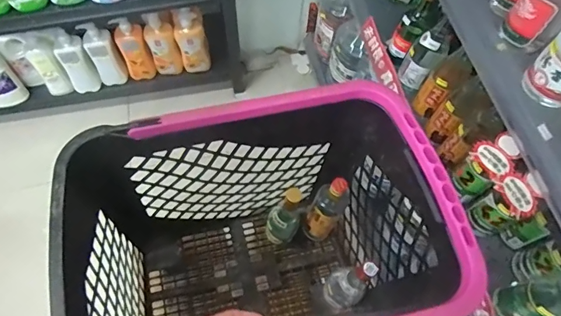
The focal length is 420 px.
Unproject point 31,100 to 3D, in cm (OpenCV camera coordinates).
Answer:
(-88.8, -20.6, 140.2)

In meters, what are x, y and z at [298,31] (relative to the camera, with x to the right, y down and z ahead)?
(0.059, -0.462, 1.512)

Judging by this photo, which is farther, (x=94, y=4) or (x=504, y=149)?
(x=94, y=4)

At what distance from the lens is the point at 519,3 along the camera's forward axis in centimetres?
58.2

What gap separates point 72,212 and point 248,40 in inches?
40.99

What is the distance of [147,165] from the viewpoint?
0.721 m

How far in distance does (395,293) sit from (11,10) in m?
1.123

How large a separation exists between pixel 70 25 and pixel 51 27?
0.053 m

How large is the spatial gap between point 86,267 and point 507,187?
0.670m

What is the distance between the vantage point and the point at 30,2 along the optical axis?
102.1 centimetres

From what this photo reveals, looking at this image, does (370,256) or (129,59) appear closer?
(370,256)

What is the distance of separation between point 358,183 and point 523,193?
0.922 feet

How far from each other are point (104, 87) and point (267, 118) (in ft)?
3.115

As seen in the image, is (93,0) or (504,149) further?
(93,0)

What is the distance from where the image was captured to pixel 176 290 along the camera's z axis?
3.173 feet

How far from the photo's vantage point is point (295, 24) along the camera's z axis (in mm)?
1479

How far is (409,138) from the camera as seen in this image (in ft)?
2.227

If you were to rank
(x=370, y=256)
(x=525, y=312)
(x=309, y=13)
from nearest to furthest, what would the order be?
(x=525, y=312) → (x=370, y=256) → (x=309, y=13)

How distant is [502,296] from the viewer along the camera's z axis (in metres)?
0.804

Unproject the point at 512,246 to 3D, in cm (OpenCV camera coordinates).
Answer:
(40.4, 15.3, 79.9)

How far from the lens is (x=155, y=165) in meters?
0.728

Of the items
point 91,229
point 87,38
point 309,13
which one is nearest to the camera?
point 91,229

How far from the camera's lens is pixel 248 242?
3.405 ft
